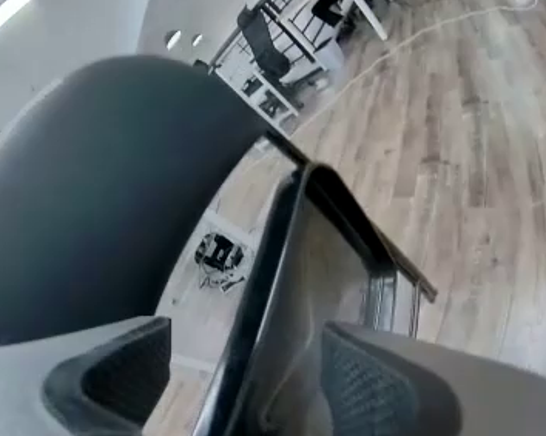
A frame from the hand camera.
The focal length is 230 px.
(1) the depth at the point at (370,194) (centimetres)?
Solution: Looks like 113 cm.
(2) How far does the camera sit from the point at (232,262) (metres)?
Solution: Around 1.57 m.
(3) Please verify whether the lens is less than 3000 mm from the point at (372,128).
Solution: yes
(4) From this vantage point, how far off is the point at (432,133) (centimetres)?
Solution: 101 cm from the camera.
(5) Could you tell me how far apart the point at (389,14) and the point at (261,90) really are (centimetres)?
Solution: 170 cm
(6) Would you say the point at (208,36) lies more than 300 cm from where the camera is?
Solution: yes
